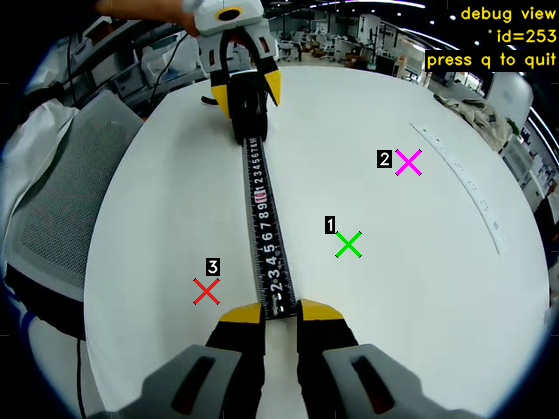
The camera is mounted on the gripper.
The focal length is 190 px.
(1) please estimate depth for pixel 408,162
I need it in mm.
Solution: 208 millimeters.
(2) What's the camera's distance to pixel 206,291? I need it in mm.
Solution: 131 millimeters.
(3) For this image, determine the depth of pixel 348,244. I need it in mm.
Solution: 150 millimeters.
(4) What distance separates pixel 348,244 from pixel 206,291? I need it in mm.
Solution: 124 millimeters.
